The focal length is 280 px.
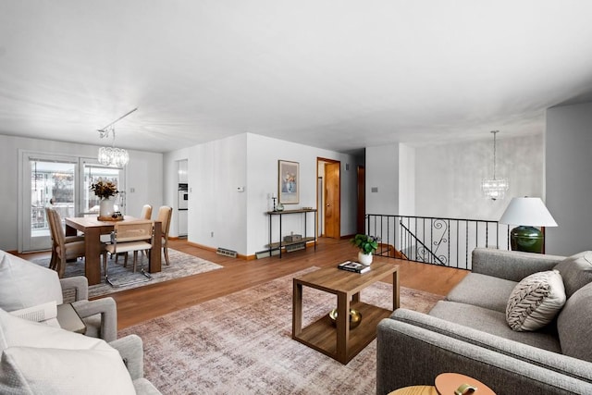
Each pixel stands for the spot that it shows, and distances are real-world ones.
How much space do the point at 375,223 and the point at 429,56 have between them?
477cm

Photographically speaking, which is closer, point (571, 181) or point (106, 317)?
point (106, 317)

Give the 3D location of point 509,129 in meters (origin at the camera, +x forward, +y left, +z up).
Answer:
(5.00, -3.86, 1.22)

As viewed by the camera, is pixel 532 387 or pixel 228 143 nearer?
pixel 532 387

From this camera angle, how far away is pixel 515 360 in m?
0.96

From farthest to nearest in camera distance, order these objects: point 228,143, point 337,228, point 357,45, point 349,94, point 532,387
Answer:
1. point 337,228
2. point 228,143
3. point 349,94
4. point 357,45
5. point 532,387

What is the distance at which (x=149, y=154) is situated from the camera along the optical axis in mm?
7398

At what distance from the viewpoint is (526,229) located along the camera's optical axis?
2811 mm

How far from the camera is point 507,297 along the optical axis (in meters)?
2.01

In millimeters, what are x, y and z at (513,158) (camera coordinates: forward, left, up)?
(5805, -4577, 816)

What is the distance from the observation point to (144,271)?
4.23 meters

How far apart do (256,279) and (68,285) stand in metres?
2.34

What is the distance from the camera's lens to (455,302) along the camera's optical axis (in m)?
1.97

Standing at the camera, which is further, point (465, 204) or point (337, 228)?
point (337, 228)

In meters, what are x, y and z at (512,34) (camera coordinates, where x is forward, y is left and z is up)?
(2.00, -1.57, 1.18)

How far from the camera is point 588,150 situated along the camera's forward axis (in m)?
3.43

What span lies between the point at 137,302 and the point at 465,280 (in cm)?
335

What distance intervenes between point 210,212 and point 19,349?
221 inches

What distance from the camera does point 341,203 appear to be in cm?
757

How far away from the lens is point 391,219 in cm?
643

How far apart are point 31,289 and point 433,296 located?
3534 mm

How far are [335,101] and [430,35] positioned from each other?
1485mm

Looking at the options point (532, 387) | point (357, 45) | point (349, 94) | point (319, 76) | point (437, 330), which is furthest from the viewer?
point (349, 94)
